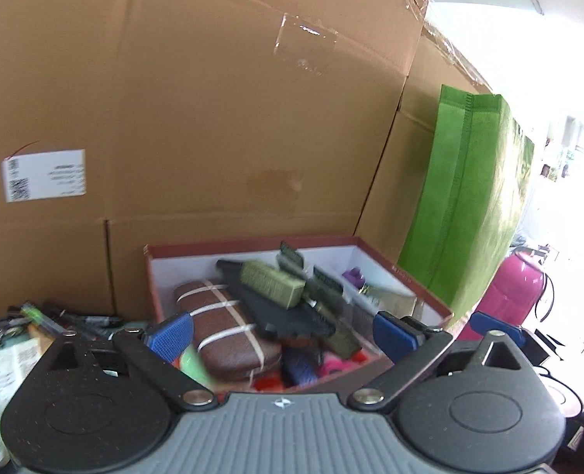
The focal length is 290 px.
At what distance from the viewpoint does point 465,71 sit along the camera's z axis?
1.263ft

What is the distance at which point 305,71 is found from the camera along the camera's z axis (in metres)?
0.246

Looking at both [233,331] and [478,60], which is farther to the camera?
[478,60]

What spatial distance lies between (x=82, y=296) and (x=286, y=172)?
0.256 metres

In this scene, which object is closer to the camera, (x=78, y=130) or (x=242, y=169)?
(x=78, y=130)

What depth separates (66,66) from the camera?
0.134m

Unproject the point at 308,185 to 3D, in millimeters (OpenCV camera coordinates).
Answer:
(19, -59, 327)

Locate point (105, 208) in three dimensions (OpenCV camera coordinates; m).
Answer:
(-0.162, -0.026, 0.212)

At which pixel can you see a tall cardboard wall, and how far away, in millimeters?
(209, 117), 224 millimeters

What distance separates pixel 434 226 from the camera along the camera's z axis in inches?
14.26

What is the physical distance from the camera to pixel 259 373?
0.174 metres

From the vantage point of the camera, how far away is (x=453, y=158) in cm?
32.9

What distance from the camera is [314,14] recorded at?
213mm

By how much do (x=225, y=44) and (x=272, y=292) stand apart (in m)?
0.214

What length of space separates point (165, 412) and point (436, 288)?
1.276 feet

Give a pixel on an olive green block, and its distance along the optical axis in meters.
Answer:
(274, 283), 0.241 meters

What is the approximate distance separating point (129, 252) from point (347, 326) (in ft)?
0.695

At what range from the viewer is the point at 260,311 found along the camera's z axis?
0.214 meters

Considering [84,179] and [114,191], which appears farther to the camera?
[114,191]
